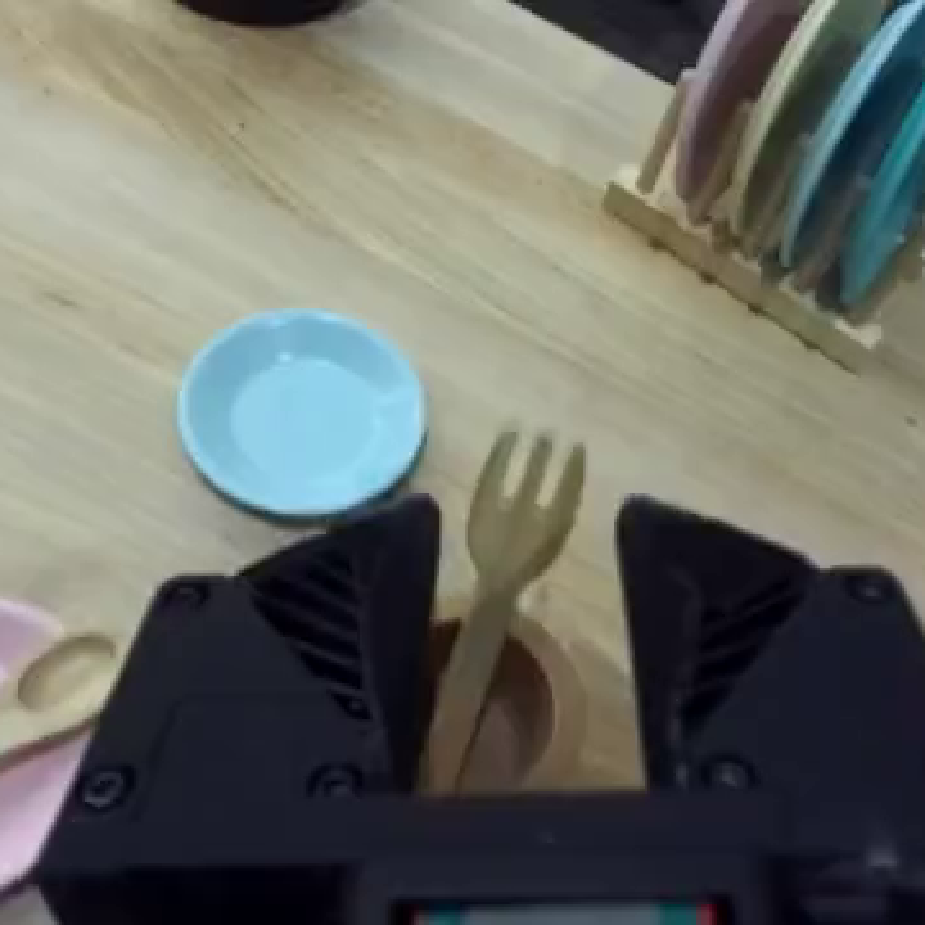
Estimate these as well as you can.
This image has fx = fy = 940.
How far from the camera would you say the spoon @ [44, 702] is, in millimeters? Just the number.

243

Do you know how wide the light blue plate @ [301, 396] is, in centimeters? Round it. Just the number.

8

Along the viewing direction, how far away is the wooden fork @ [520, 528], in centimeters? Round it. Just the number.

22

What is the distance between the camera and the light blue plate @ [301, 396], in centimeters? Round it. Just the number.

32

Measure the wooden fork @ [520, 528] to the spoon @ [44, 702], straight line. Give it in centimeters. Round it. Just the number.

13

